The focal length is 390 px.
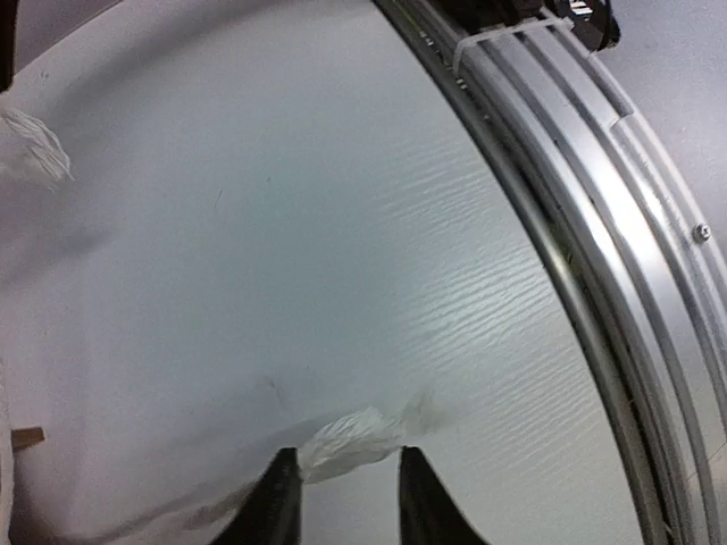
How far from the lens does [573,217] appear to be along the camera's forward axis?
0.182 m

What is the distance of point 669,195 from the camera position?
0.567 ft

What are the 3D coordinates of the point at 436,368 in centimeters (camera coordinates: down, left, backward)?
(4.9, -4.0, -17.6)

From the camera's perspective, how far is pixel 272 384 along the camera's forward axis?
7.05 inches

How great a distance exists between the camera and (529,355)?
0.174 meters

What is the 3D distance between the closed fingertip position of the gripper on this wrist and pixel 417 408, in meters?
0.086

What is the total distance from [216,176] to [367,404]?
14.8 centimetres

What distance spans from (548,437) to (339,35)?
0.271 meters

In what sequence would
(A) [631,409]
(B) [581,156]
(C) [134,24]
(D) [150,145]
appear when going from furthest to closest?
(C) [134,24], (D) [150,145], (B) [581,156], (A) [631,409]

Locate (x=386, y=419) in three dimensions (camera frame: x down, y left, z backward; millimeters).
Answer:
(72, -16, -172)

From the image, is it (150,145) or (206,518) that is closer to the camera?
(206,518)

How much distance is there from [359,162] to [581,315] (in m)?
0.143

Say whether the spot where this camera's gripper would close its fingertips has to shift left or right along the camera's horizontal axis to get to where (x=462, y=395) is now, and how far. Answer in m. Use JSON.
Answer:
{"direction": "right", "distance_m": 0.052}

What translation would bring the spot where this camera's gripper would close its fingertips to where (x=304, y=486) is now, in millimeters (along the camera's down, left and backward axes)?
(54, 23, -73)

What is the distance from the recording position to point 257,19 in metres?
0.241

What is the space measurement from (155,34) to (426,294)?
289 millimetres

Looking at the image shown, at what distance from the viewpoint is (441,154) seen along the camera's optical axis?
203 mm

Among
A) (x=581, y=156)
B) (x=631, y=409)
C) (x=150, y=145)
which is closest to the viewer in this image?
(x=631, y=409)

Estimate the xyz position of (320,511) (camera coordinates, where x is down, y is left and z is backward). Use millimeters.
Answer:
(120, 15, -162)

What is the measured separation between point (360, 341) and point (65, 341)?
0.183 metres

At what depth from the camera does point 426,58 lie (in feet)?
0.727

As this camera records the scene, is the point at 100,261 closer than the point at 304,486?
No

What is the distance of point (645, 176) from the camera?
0.178 meters

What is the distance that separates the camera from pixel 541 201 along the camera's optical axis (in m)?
0.191

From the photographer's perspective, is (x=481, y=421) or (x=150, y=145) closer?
(x=481, y=421)

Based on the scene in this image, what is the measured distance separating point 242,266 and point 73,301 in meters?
0.119

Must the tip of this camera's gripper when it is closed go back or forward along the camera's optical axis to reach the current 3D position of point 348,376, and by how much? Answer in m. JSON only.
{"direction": "forward", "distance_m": 0.085}
